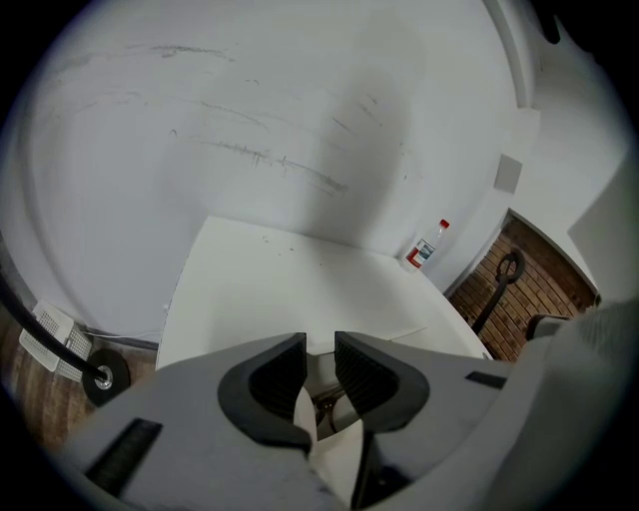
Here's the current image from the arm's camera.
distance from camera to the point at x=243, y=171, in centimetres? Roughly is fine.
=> Somewhere near 24 cm.
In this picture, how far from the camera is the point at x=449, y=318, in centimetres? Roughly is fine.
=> Roughly 40 cm.
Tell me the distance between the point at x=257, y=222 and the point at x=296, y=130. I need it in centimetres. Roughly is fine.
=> roughly 20 cm
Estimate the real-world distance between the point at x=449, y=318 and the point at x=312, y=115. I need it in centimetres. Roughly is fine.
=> Looks like 69 cm.
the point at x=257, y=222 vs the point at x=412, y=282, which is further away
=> My answer is the point at x=412, y=282.
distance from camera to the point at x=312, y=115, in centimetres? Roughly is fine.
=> Somewhere near 22 cm.
